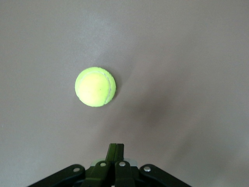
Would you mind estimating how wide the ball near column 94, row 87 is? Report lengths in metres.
0.065 metres

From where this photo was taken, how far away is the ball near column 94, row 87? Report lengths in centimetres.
22.8 centimetres

